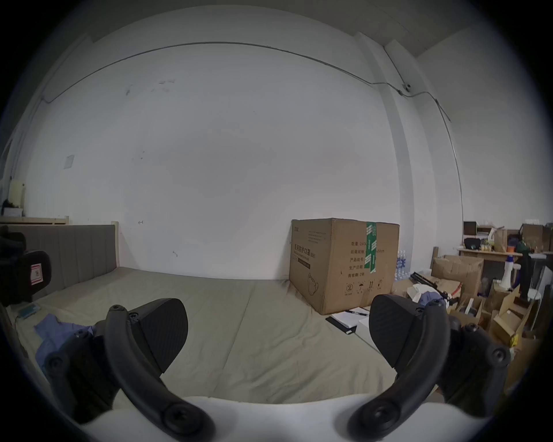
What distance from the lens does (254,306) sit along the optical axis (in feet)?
2.576

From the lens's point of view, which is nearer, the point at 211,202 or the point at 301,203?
the point at 211,202

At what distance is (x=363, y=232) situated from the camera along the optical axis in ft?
2.538

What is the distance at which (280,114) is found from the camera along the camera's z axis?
51.93 inches

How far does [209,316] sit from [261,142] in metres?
1.284

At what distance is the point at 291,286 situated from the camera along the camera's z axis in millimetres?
1132

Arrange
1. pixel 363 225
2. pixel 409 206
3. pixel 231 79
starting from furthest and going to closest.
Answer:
pixel 409 206
pixel 231 79
pixel 363 225

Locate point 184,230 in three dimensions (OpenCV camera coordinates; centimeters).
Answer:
(-69.8, 7.1, 112.8)

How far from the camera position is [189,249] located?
1.133 metres

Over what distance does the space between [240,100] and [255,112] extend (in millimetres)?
200

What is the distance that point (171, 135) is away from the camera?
42.81 inches

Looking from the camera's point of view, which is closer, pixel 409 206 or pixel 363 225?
pixel 363 225

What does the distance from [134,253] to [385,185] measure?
261.3 centimetres

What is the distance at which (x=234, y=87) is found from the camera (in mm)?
1215

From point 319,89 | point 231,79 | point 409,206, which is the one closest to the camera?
point 231,79

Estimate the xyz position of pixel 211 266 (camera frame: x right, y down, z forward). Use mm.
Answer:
(-496, 345, 1172)

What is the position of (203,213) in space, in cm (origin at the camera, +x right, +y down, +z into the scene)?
(-55.2, -5.8, 116.6)

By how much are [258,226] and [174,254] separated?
70.4cm

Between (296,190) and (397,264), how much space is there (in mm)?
1327

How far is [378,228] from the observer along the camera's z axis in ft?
2.626

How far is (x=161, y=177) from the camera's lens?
3.533 feet

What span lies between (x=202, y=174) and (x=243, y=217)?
1.558 ft

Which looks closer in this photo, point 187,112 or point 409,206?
point 187,112
